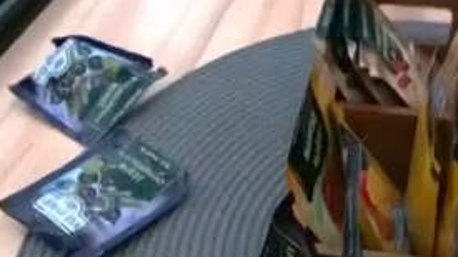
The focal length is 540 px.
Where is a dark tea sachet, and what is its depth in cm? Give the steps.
Location: (119, 187)
Edges: (40, 235), (165, 157)
Span in the image = sqrt((165 - 40)**2 + (235 - 157)**2) = 147 px
Actual span ~ 7.2 cm
Depth = focal length * actual span / span in the image = 540 * 7.2 / 147 = 26.4 cm
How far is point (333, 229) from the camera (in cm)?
19.0
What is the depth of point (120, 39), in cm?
36.0
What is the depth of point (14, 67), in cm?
34.4
